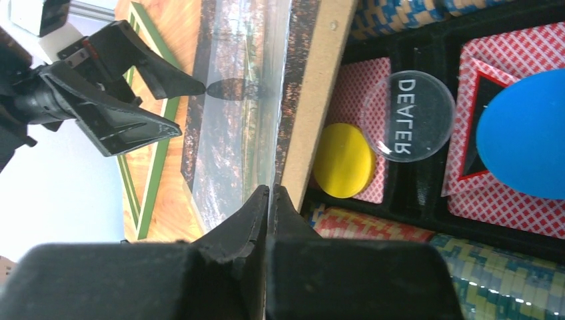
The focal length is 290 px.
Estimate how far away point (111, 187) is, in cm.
92.1
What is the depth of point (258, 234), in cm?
8.6
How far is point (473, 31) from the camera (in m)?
0.135
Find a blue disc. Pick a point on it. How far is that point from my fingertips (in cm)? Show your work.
Where the fingertips would meet: pixel (268, 192), depth ≈ 14.9 cm
Blue disc: pixel (520, 129), depth ≈ 11.6 cm
Ahead = object depth − fingertip depth = 11.6 − 14.9 = -3.3 cm
Right of the fingertips ≈ 10.5 cm
Down from the fingertips ≈ -3.0 cm
Distance = √(ahead² + right² + down²) = √((-3.3)² + 10.5² + (-3.0)²) = 11.4 cm
